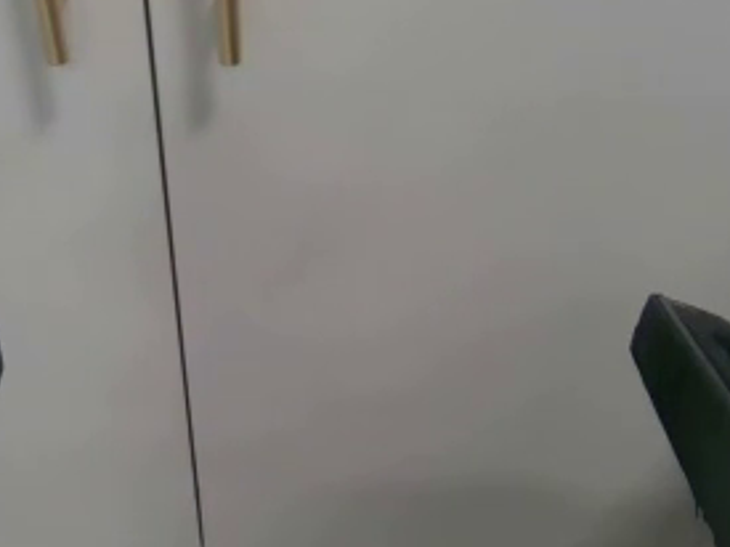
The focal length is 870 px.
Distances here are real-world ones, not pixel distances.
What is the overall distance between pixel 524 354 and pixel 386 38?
240 mm

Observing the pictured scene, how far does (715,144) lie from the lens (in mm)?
502

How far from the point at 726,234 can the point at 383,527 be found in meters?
0.335

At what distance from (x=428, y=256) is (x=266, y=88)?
0.144 metres

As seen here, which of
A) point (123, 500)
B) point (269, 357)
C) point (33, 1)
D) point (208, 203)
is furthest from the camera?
point (123, 500)

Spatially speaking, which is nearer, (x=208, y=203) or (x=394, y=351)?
(x=208, y=203)

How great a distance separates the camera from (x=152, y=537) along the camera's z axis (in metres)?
0.679

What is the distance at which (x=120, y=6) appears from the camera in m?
0.417

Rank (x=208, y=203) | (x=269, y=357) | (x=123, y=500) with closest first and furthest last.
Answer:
(x=208, y=203)
(x=269, y=357)
(x=123, y=500)

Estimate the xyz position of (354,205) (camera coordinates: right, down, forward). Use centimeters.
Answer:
(-0.8, -3.7, 50.0)

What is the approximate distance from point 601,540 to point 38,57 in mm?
568

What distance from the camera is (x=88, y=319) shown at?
0.533 metres

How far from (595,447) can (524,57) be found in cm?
31.7

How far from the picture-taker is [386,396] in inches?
23.63

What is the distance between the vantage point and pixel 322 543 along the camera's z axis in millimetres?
701

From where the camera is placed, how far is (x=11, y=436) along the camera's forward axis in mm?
590

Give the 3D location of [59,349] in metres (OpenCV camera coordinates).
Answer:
(-0.199, 0.048, 0.544)

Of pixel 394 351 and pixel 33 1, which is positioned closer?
pixel 33 1

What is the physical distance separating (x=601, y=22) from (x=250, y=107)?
6.91 inches

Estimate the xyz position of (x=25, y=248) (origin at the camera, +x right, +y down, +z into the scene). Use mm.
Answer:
(-200, -15, 494)

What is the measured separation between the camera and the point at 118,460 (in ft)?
2.021

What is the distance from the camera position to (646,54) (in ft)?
1.522

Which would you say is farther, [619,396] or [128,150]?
[619,396]
